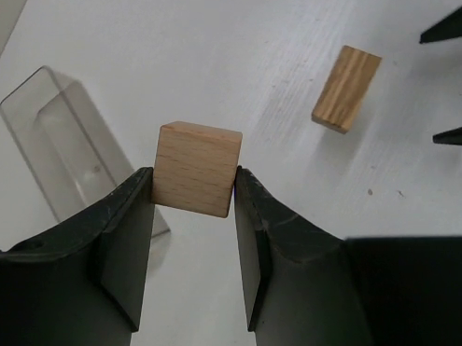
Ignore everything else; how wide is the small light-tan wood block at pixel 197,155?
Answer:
Approx. 3.0 centimetres.
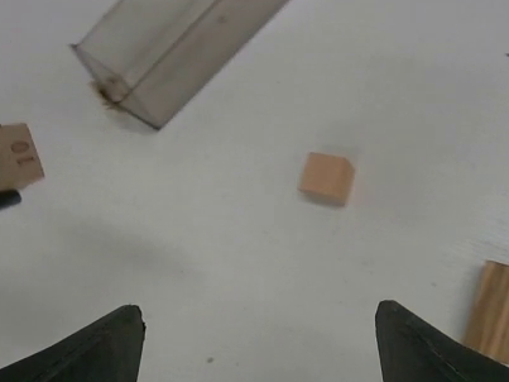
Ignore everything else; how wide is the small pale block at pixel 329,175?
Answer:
Approx. 3.8 centimetres.
